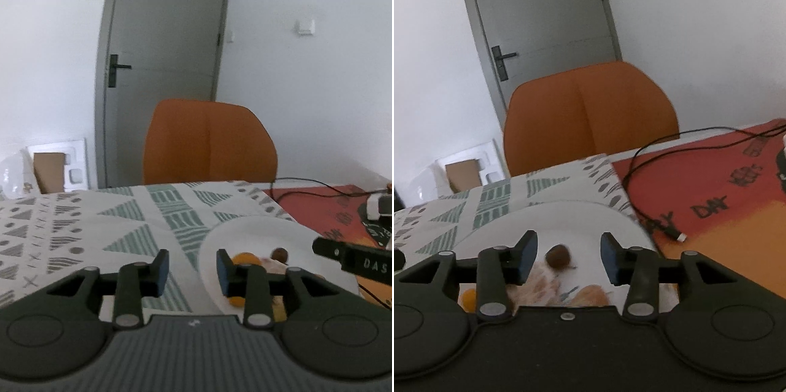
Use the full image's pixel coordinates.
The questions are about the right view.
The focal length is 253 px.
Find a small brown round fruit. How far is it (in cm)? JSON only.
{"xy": [558, 256], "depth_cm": 22.8}
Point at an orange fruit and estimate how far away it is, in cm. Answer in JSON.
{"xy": [469, 298], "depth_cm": 19.5}
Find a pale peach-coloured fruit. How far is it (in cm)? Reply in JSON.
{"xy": [543, 286], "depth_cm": 19.5}
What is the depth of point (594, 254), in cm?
22.9
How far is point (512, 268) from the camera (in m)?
0.089
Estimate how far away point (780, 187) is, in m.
0.251
